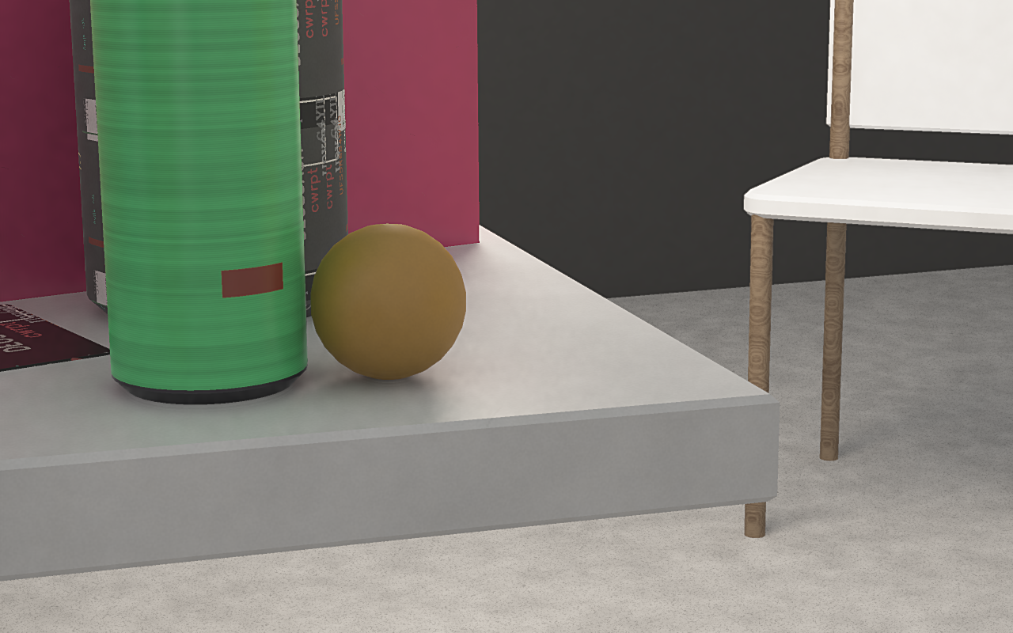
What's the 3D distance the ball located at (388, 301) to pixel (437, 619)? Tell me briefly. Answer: Looks like 1.65 meters.
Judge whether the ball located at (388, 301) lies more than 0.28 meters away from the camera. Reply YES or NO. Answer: YES.
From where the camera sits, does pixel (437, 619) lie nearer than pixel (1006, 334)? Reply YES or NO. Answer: YES.
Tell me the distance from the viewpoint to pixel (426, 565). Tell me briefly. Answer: Roughly 2.25 meters.
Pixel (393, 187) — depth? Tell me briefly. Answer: 0.67 meters or so.
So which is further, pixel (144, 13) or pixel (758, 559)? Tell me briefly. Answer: pixel (758, 559)
